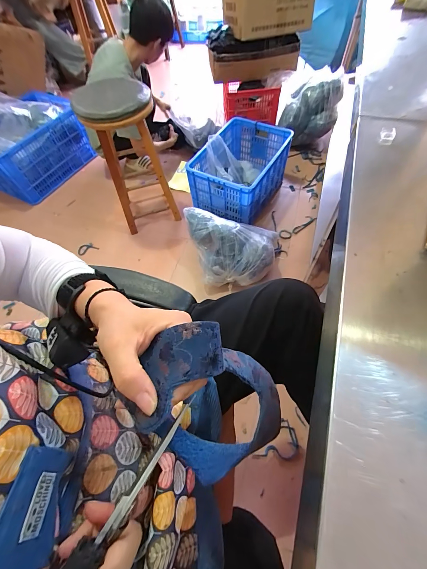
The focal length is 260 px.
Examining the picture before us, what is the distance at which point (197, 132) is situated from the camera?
1639 millimetres

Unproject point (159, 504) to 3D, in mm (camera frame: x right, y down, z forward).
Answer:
(-62, 255, 299)

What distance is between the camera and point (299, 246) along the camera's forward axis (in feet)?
4.253

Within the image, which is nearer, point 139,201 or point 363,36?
point 139,201

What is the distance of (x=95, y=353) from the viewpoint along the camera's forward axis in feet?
1.402

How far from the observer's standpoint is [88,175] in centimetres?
173.2

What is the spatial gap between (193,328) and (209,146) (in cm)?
135.5

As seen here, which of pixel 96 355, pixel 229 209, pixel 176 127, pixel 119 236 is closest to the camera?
pixel 96 355

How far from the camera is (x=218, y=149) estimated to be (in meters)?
1.399

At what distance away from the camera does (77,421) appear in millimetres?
269

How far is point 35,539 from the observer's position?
19.4 centimetres

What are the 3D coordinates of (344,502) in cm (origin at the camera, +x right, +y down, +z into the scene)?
(8.6, 14.3, 16.9)

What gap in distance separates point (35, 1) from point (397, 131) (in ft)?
8.082

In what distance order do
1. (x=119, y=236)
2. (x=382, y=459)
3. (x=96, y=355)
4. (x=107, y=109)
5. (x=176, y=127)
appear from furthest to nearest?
(x=176, y=127) → (x=119, y=236) → (x=107, y=109) → (x=96, y=355) → (x=382, y=459)

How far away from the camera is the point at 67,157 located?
171.4 centimetres

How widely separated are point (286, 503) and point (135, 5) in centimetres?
204.5

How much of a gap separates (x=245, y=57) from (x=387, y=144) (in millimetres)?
1668

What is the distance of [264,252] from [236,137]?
2.820 feet

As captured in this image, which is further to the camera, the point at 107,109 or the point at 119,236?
the point at 119,236

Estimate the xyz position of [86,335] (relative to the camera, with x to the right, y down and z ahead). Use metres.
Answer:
(-0.135, 0.054, 0.276)

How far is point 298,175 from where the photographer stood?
1.612m

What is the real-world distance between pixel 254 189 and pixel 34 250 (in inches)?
39.18
